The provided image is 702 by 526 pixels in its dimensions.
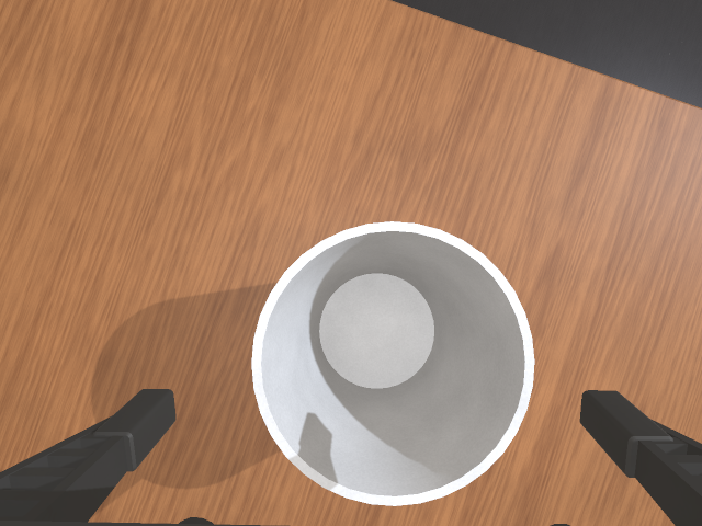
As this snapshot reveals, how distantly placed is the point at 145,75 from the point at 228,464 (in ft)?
0.651

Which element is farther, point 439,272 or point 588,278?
point 588,278

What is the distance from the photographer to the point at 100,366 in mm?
213

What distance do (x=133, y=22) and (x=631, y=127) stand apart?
257mm

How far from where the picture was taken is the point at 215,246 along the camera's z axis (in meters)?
0.215

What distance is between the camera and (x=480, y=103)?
0.715 feet

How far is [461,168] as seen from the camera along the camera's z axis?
8.55 inches

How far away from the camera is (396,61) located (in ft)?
0.715

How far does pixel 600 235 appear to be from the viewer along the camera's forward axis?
0.711 ft

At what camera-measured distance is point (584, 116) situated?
0.218 meters

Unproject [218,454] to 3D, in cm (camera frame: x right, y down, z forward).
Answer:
(-6.5, 9.4, 21.3)

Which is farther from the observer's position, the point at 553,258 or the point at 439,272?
the point at 553,258

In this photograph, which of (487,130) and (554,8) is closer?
(487,130)

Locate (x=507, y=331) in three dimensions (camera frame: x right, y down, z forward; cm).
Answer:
(5.2, 2.3, 14.4)

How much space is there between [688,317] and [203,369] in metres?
0.243

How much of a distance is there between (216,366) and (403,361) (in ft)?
0.302

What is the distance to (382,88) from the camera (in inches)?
8.57

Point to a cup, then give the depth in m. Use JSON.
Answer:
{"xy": [393, 363], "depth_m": 0.210}
